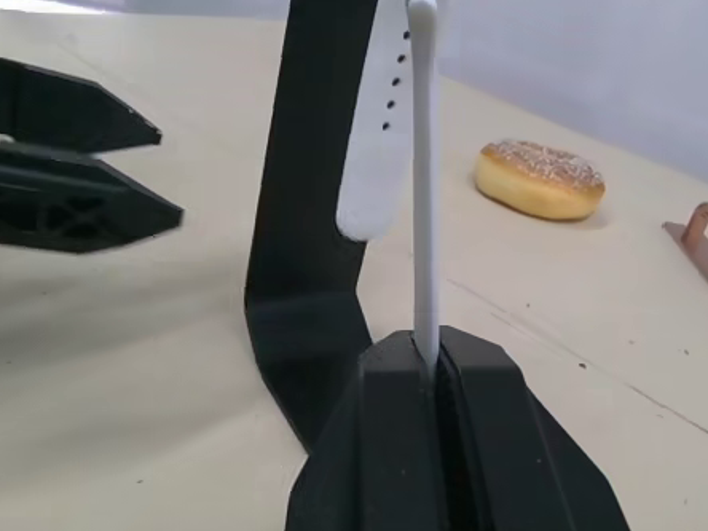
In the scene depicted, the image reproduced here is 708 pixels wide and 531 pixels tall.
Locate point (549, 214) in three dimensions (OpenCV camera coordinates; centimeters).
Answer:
(13.4, -3.5, 43.5)

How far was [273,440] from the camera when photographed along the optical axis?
210 millimetres

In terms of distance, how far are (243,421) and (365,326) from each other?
7.3 cm

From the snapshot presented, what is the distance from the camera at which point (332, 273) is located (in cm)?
25.9

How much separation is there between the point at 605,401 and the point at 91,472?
0.205 meters

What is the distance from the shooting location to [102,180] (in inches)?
6.99

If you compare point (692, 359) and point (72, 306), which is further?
point (692, 359)

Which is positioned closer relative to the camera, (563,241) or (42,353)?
(42,353)

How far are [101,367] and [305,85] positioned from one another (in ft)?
0.397

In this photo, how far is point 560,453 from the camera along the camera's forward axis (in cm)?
6.8

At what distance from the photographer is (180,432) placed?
0.669ft

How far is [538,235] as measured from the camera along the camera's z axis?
16.37 inches

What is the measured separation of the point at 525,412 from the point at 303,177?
0.168 metres

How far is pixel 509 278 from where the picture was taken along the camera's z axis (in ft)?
1.156

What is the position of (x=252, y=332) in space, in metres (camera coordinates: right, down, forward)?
(-0.040, 0.026, 0.245)

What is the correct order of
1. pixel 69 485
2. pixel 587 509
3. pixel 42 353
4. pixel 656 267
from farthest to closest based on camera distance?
1. pixel 656 267
2. pixel 42 353
3. pixel 69 485
4. pixel 587 509

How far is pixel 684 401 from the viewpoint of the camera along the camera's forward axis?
280 millimetres

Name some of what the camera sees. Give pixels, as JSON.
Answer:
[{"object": "held strap", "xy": [421, 174]}]
